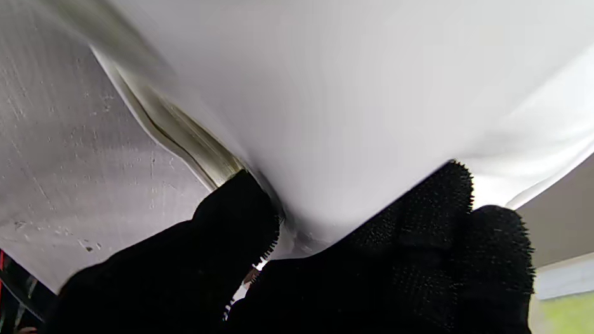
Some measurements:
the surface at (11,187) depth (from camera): 22 cm
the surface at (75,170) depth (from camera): 22 cm
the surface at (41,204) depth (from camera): 25 cm
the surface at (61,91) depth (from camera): 16 cm
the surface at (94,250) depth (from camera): 34 cm
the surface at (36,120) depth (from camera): 18 cm
